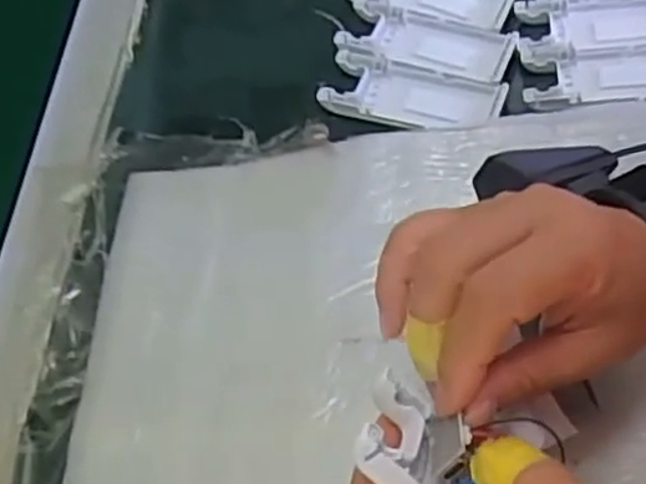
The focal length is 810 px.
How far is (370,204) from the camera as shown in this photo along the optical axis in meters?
0.439

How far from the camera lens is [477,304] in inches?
9.68

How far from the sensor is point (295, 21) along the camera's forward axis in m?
0.527

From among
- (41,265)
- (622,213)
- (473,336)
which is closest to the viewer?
(473,336)

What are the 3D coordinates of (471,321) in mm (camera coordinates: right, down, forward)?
(47, 25, 247)

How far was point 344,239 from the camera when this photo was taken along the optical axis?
43.5 centimetres

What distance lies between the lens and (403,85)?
48.8cm

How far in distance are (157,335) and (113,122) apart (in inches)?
5.71

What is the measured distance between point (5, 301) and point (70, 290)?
0.033 metres

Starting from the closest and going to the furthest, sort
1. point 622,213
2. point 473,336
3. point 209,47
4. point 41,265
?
point 473,336 → point 622,213 → point 41,265 → point 209,47

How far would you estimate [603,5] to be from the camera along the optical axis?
487 mm

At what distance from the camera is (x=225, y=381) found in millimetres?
404

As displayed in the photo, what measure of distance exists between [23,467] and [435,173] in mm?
247

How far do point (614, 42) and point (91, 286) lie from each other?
323 mm

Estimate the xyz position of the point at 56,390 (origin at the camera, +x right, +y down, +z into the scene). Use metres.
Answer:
(-0.125, 0.075, 0.429)

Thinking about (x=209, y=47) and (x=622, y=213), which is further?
(x=209, y=47)

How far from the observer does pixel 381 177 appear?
0.445 m

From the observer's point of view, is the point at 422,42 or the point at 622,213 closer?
the point at 622,213

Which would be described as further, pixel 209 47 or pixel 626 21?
pixel 209 47

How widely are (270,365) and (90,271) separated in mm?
117

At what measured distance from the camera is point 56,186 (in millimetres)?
499

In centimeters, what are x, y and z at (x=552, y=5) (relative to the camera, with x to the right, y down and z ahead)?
(14.0, -14.2, 48.9)
